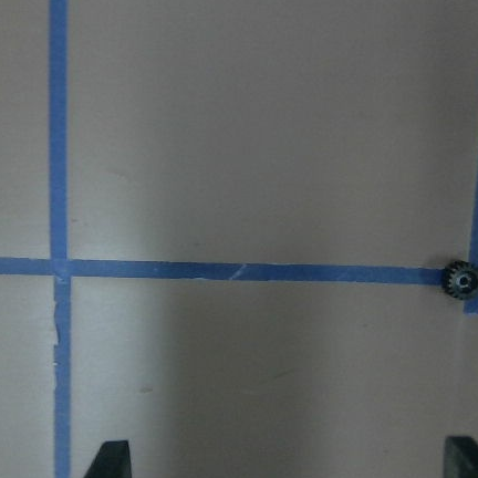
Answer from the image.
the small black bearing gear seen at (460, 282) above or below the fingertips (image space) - above
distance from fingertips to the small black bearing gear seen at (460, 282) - 0.184 m
